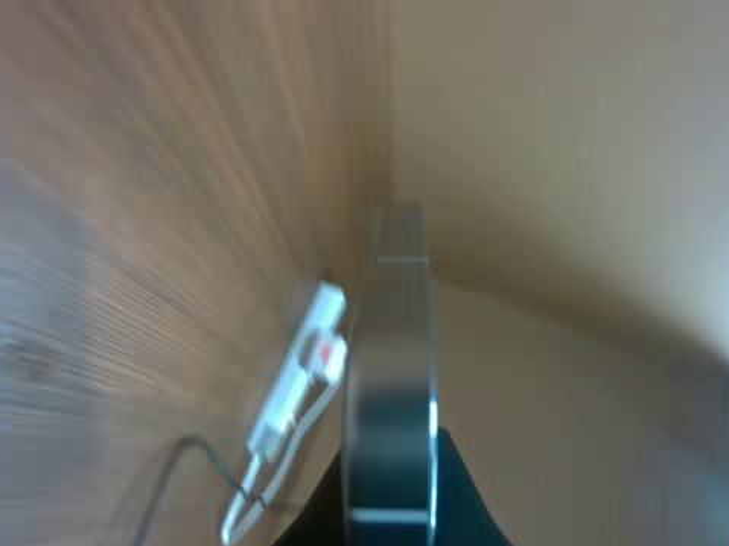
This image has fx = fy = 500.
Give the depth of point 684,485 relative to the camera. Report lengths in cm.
86.1cm
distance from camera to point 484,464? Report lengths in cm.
87.0cm
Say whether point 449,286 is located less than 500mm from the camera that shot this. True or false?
false
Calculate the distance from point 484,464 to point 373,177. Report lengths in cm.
55.9cm
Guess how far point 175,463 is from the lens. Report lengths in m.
0.379m
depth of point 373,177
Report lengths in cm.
64.8cm
